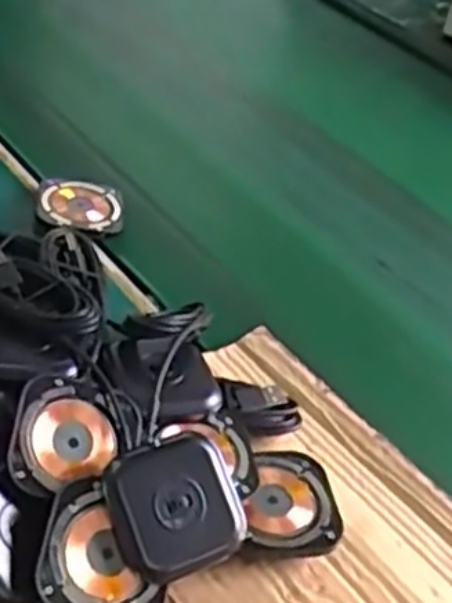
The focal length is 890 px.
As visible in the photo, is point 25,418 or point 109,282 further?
point 109,282

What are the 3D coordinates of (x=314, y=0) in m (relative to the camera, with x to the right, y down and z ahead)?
(0.087, -0.303, 0.910)

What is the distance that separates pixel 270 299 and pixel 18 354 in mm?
227

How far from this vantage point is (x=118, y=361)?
47.1 centimetres

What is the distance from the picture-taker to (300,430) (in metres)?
0.48

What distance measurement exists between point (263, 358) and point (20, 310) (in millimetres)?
153

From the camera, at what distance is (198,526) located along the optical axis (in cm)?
39.6

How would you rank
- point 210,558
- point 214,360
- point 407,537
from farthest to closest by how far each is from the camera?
point 214,360, point 407,537, point 210,558

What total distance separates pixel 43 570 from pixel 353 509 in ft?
0.54

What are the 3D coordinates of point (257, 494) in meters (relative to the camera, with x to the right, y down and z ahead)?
(0.014, 0.094, 0.436)

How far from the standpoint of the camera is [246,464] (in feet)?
1.44

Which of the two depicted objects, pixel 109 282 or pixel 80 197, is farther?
pixel 80 197

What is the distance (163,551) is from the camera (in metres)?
0.39

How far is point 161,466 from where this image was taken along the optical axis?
397 millimetres

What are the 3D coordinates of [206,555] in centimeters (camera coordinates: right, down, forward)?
(-0.9, 11.3, 39.6)

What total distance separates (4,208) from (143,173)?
132 millimetres

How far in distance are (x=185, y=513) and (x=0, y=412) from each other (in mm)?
101

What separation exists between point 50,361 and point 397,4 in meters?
0.61

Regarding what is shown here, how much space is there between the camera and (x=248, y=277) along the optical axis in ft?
2.05

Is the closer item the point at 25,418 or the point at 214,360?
the point at 25,418

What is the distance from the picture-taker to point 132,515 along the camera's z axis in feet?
1.27

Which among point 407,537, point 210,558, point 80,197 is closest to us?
point 210,558

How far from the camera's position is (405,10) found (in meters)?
0.88
